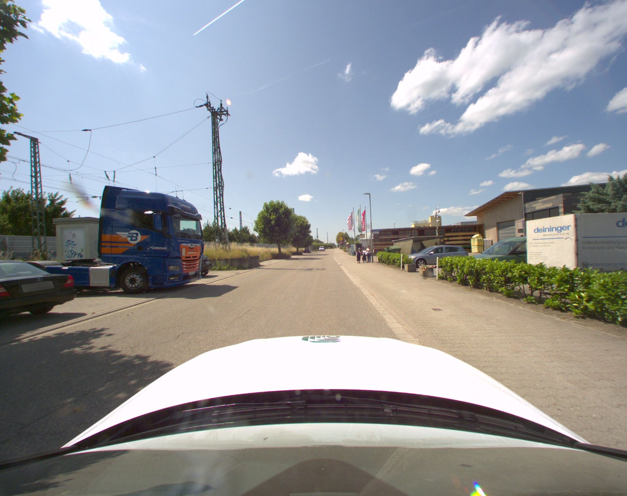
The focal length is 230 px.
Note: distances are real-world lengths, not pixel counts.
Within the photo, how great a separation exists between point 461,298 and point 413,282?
306cm

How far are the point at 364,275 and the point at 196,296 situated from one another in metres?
8.14

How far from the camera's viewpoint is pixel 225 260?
18.0m

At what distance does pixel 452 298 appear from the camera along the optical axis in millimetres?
6558

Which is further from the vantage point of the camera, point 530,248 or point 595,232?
point 530,248

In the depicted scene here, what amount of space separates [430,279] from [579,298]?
18.1ft

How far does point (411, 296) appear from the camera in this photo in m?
7.01

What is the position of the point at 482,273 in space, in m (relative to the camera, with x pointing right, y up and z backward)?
(5.34, -0.85, -7.61)

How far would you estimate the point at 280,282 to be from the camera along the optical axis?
35.5 feet

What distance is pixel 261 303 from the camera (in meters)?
6.63

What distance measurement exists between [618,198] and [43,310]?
23.3 metres

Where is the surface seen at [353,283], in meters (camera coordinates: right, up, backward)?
(1.52, -1.56, -9.94)

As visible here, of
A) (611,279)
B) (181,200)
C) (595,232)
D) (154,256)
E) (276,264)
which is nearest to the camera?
(611,279)

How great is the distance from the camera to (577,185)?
33868mm

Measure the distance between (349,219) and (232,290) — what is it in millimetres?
33033

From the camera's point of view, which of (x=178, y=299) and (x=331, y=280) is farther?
(x=331, y=280)

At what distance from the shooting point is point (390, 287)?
8611 mm

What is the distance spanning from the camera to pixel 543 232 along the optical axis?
652 centimetres

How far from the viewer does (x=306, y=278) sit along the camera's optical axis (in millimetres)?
12196

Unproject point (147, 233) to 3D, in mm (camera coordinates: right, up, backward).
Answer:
(-6102, 450, -8386)

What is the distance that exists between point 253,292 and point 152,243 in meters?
4.04

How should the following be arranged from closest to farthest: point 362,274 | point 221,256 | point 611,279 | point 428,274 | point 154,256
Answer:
point 611,279, point 154,256, point 428,274, point 362,274, point 221,256

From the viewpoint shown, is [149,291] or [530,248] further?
[149,291]
